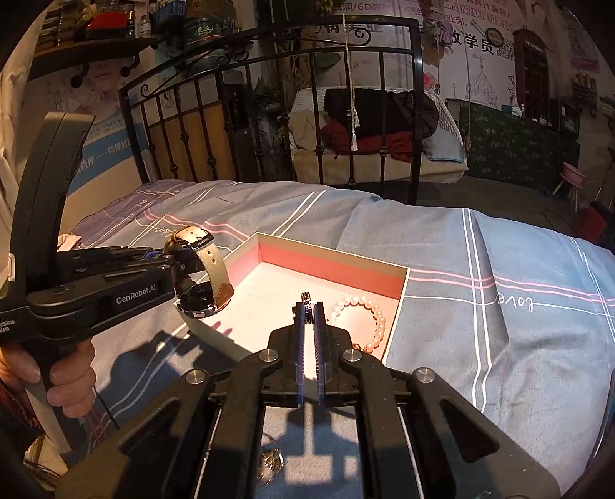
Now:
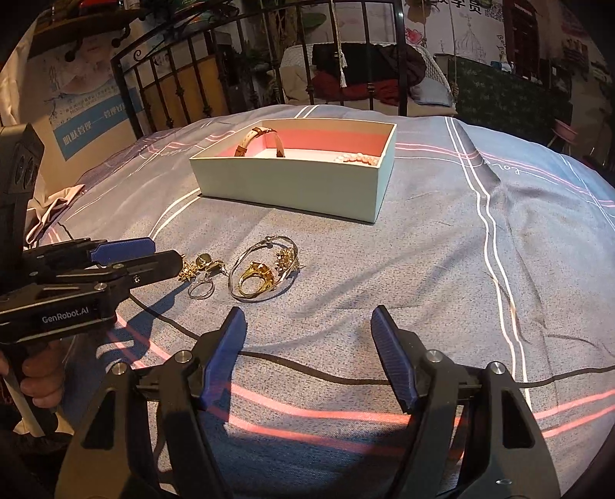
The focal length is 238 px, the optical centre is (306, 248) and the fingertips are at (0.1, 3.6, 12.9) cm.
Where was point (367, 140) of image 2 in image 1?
[376, 281]
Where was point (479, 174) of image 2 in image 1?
[488, 321]
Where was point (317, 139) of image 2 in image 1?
[319, 268]
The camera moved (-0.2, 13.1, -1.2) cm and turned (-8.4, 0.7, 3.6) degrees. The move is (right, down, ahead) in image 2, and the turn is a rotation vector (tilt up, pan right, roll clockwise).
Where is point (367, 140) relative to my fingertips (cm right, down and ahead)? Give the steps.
In image 1: (376, 281)
Lens distortion: too large to triangulate
Depth ≈ 27.6 cm
Right of the camera ≈ 7.9 cm
Down from the camera ≈ -13.9 cm
Offset = (right, down, depth) - fingertips = (7.9, -13.9, 27.6) - (0.1, 3.6, 12.9) = (7.8, -17.5, 14.7) cm
Between the fingers? no
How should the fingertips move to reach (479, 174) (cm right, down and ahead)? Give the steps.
In image 1: (488, 321)
Lens distortion: too large to triangulate
Depth ≈ 22.6 cm
Right of the camera ≈ 21.4 cm
Down from the camera ≈ -9.1 cm
Offset = (right, down, depth) - fingertips = (21.4, -9.1, 22.6) - (0.1, 3.6, 12.9) = (21.3, -12.7, 9.7) cm
Between the fingers? no
